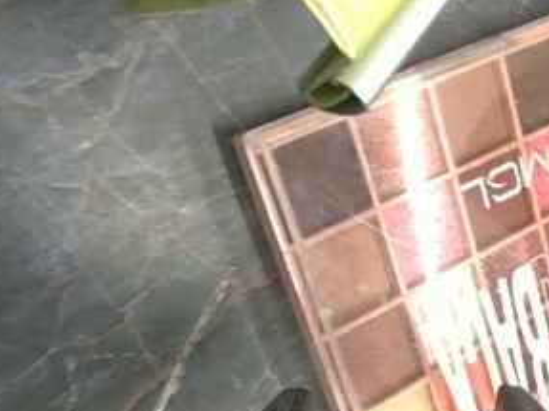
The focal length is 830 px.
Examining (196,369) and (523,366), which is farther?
(523,366)

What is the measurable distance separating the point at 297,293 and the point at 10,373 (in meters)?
0.053

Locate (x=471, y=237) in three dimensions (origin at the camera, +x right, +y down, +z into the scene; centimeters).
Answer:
(4.2, 0.7, 17.3)

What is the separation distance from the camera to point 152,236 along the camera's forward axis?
150 mm

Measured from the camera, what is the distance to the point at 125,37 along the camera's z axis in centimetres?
14.7

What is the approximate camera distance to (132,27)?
0.483 feet

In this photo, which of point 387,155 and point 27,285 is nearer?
point 27,285

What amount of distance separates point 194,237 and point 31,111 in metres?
0.034

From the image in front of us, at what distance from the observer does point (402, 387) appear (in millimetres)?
169

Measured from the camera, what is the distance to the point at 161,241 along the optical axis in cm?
15.1

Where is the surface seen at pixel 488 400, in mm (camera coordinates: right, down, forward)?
(48, 44, 178)

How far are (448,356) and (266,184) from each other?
0.180 ft

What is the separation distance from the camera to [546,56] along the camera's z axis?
178 millimetres

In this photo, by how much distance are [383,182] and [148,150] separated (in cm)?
4.5

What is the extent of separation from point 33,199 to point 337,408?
7.0 centimetres

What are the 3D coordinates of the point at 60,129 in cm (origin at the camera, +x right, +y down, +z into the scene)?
(-3.4, -1.2, 14.3)

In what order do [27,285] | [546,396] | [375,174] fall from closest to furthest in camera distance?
[27,285] → [375,174] → [546,396]

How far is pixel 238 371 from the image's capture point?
159mm

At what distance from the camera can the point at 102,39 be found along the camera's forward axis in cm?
14.5

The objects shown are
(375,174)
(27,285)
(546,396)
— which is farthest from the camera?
(546,396)

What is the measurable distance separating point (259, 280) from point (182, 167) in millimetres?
26

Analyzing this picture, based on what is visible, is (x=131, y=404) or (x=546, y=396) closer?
(x=131, y=404)

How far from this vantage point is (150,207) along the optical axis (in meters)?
0.150
